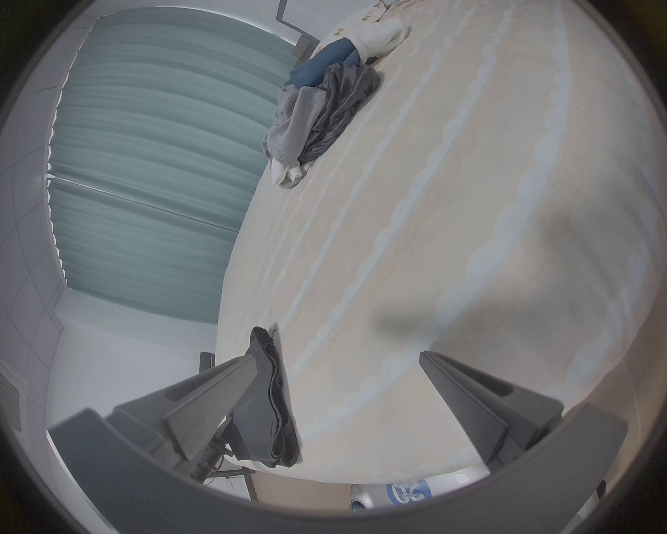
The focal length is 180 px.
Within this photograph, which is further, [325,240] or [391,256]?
[325,240]

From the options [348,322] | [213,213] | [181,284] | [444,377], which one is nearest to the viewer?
[444,377]

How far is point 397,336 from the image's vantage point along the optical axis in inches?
4.56

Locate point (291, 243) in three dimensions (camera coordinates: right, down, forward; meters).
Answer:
(-0.073, -0.043, 0.311)

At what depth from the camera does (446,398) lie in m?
0.062

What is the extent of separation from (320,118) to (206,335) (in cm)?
288.4

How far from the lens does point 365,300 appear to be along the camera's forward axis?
14.9cm

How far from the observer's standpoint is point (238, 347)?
497 millimetres

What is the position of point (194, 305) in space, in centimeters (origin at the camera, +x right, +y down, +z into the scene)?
(-186.6, 50.5, 203.2)

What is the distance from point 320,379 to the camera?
0.169 meters

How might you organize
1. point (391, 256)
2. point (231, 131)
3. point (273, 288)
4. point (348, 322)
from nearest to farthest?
point (391, 256) → point (348, 322) → point (273, 288) → point (231, 131)

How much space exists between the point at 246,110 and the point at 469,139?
5.434ft

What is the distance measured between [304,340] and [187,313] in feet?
9.162

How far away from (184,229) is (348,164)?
1.928 m

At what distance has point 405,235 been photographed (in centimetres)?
13.0

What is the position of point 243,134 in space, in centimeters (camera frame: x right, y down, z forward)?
(-71.7, -106.9, 115.0)

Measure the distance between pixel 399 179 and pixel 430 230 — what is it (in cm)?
6.3

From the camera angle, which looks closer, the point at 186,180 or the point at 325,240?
the point at 325,240

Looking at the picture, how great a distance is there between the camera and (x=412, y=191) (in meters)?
0.132

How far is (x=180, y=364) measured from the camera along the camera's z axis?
1.730 metres

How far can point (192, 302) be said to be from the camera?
1.995m

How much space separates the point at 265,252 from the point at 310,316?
0.294 meters

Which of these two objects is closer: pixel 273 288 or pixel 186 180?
pixel 273 288
